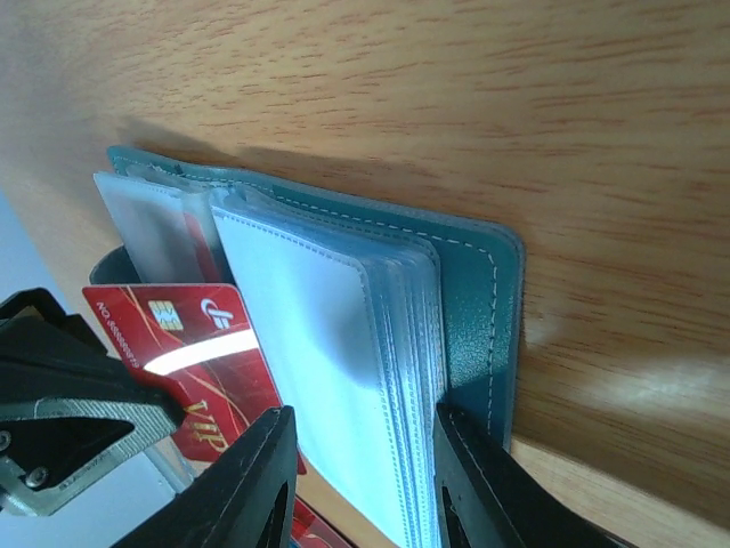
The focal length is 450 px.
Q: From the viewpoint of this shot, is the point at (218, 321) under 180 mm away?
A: Yep.
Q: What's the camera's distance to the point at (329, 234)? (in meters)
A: 0.087 m.
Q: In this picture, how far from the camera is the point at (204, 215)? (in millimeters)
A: 119 mm.
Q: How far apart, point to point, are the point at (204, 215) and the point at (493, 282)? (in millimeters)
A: 80 mm.
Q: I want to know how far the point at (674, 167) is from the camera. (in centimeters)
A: 5.0 cm.
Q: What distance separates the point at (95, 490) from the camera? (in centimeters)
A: 73.5 cm.
